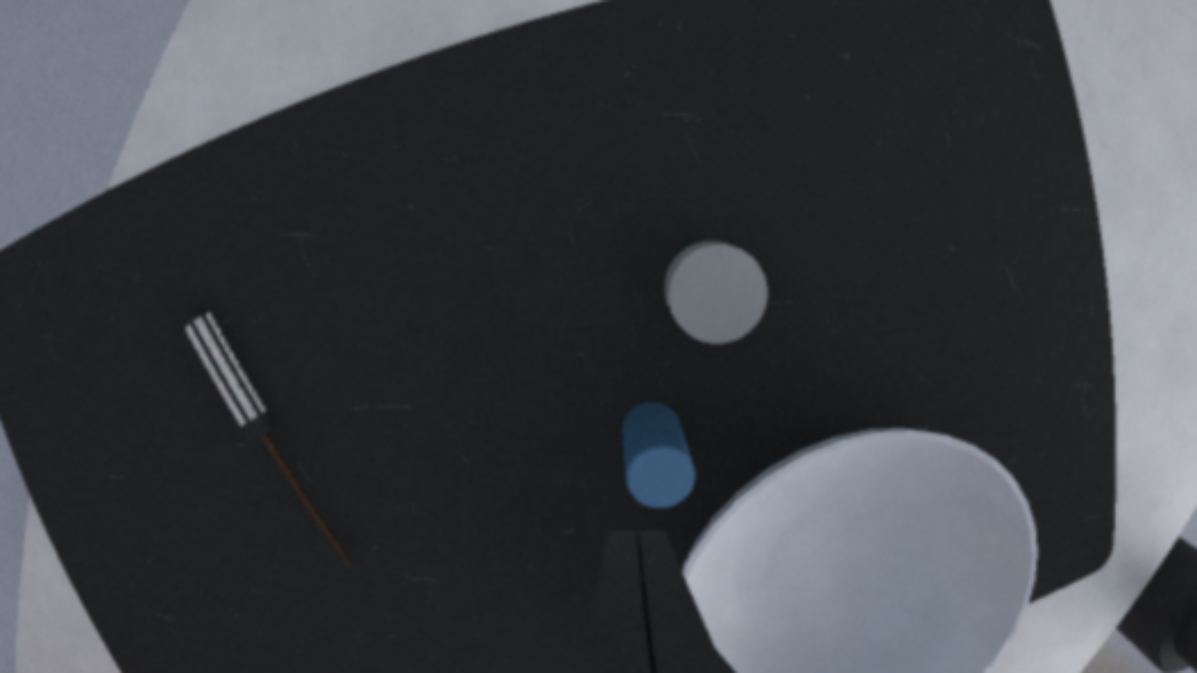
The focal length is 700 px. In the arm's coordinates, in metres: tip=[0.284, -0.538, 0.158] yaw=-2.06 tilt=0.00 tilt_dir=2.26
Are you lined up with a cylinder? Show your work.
Cylinder: pixel (656, 456)
Where the gripper would land: (620, 372)
Error right in the picture ≈ 0.013 m
Error up in the picture ≈ -0.019 m
Picture right, in the arm's axes = (cos(yaw), sin(yaw)) = (cos(-2.06), sin(-2.06)) = (-0.470, -0.883)
Picture up, in the arm's axes = (-sin(yaw), cos(yaw)) = (0.883, -0.470)
Move = error right · picture right + error up · picture up = 0.013 · (-0.470, -0.883) + (-0.019) · (0.883, -0.470) = (-0.023, -0.003) m
Target = tip + move = (0.284, -0.538) + (-0.023, -0.003) = (0.261, -0.541) m
Distance to move = √((-0.023)² + (-0.003)²) = 0.023 m
Lined up (within 0.02 m)? 0.023 ≥ 0.02, so no
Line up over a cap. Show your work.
Cap: pixel (715, 291)
Where the gripper would land: (620, 372)
Error right in the picture ≈ 0.039 m
Error up in the picture ≈ 0.042 m
Picture right, in the arm's axes = (cos(yaw), sin(yaw)) = (cos(-2.06), sin(-2.06)) = (-0.470, -0.883)
Picture up, in the arm's axes = (-sin(yaw), cos(yaw)) = (0.883, -0.470)
Move = error right · picture right + error up · picture up = 0.039 · (-0.470, -0.883) + 0.042 · (0.883, -0.470) = (0.019, -0.054) m
Target = tip + move = (0.284, -0.538) + (0.019, -0.054) = (0.303, -0.592) m
Distance to move = √(0.019² + (-0.054)²) = 0.057 m
Lined up before the move (within 0.02 m)? 0.057 ≥ 0.02, so no
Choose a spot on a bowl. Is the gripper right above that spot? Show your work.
Bowl: pixel (867, 583)
Where the gripper would land: (620, 372)
Error right in the picture ≈ 0.139 m
Error up in the picture ≈ -0.116 m
Picture right, in the arm's axes = (cos(yaw), sin(yaw)) = (cos(-2.06), sin(-2.06)) = (-0.470, -0.883)
Picture up, in the arm's axes = (-sin(yaw), cos(yaw)) = (0.883, -0.470)
Move = error right · picture right + error up · picture up = 0.139 · (-0.470, -0.883) + (-0.116) · (0.883, -0.470) = (-0.168, -0.068) m
Target = tip + move = (0.284, -0.538) + (-0.168, -0.068) = (0.116, -0.606) m
Distance to move = √((-0.168)² + (-0.068)²) = 0.181 m
Lined up (within 0.02 m)? 0.181 ≥ 0.02, so no
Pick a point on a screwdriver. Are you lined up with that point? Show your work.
Screwdriver: pixel (245, 402)
Where the gripper would land: (620, 372)
Error right in the picture ≈ -0.185 m
Error up in the picture ≈ -0.019 m
Picture right, in the arm's axes = (cos(yaw), sin(yaw)) = (cos(-2.06), sin(-2.06)) = (-0.470, -0.883)
Picture up, in the arm's axes = (-sin(yaw), cos(yaw)) = (0.883, -0.470)
Move = error right · picture right + error up · picture up = -0.185 · (-0.470, -0.883) + (-0.019) · (0.883, -0.470) = (0.070, 0.172) m
Target = tip + move = (0.284, -0.538) + (0.070, 0.172) = (0.354, -0.366) m
Distance to move = √(0.070² + 0.172²) = 0.186 m
Lined up (within 0.02 m)? 0.186 ≥ 0.02, so no
